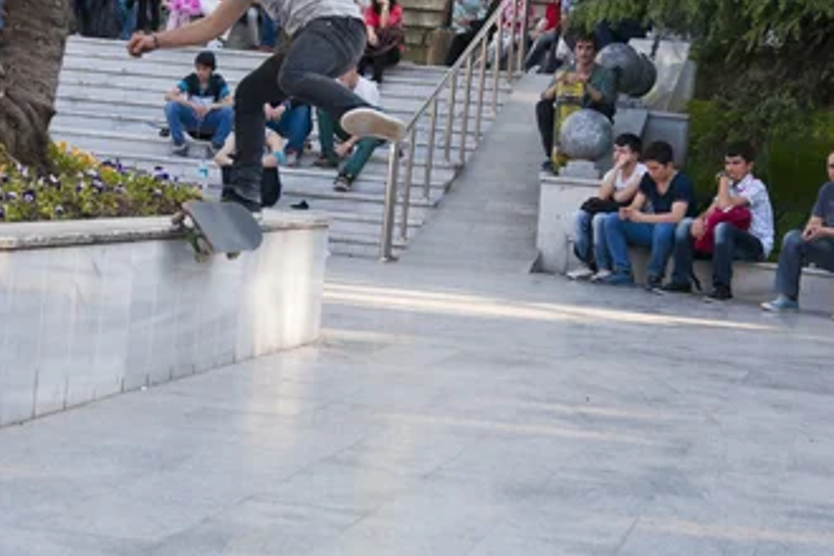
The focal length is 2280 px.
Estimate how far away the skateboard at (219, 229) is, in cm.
1031.2
